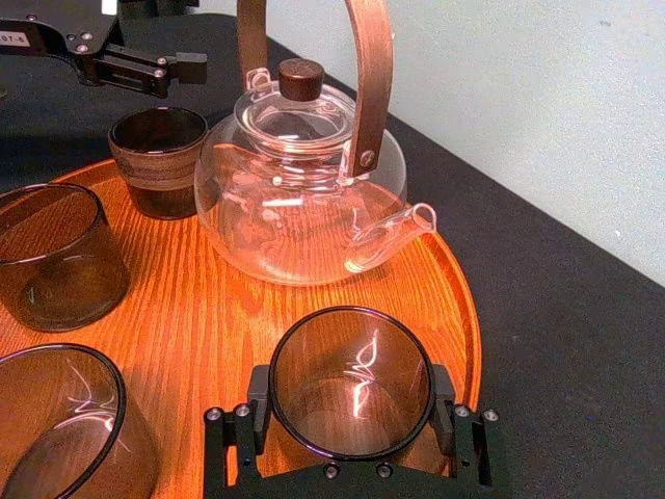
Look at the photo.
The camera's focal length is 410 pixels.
How far back from the lens is pixel x=64, y=363? Round it.
Approximately 17 centimetres.

Tell me the distance from the viewpoint to pixel x=152, y=133. Round it.
Approximately 32 centimetres.

Compare pixel x=521, y=60 with pixel x=52, y=197: which one is closer to the camera?
Pixel x=52, y=197.

depth of pixel x=211, y=174 relative to pixel x=118, y=384, how much more
Round it.
Approximately 10 centimetres.

How far is pixel x=211, y=174 away from pixel x=521, y=60? Round it.
Approximately 26 centimetres.

How far apart, point to point, are pixel x=52, y=197 and pixel x=64, y=363? Round it.
Approximately 13 centimetres.

How far is it from pixel x=360, y=222 over to pixel x=152, y=133? Round it.
Approximately 19 centimetres.

In this picture, how far from the camera is pixel x=360, y=222? Round it.
Approximately 24 centimetres.

